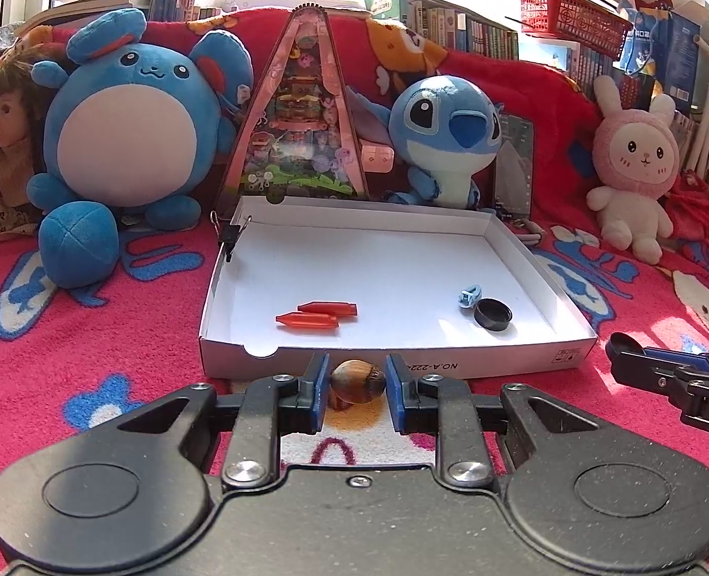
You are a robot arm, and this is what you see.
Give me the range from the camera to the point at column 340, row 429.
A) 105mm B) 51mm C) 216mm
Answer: C
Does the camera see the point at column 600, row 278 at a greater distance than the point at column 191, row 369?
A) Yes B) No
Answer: A
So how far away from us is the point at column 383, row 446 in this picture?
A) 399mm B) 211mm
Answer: B
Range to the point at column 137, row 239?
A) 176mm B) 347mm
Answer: B
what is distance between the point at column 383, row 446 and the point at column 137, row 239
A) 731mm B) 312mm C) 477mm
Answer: B
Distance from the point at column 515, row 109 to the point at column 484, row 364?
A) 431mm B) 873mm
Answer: A
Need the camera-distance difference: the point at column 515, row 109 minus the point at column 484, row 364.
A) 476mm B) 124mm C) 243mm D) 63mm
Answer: C
